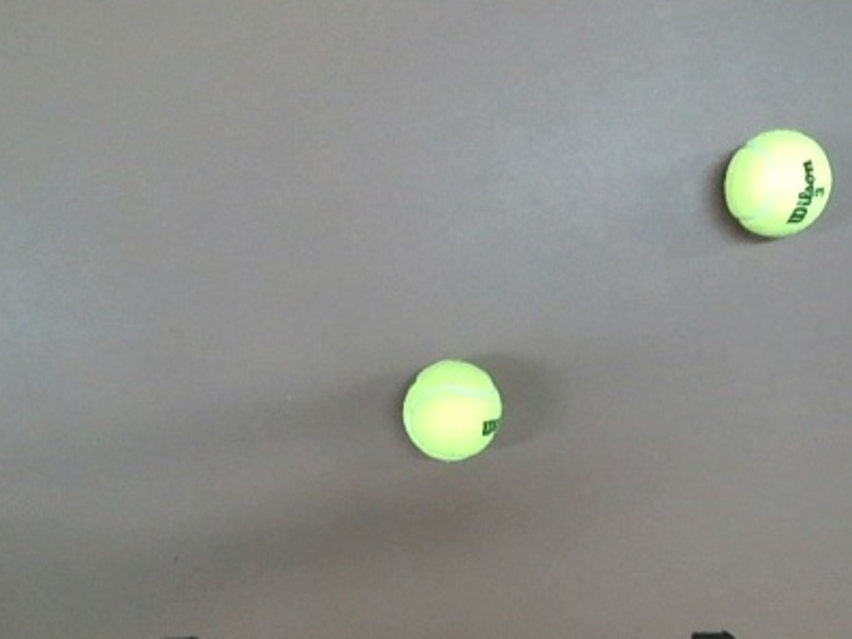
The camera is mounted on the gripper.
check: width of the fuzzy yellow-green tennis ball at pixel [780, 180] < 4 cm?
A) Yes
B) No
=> B) No
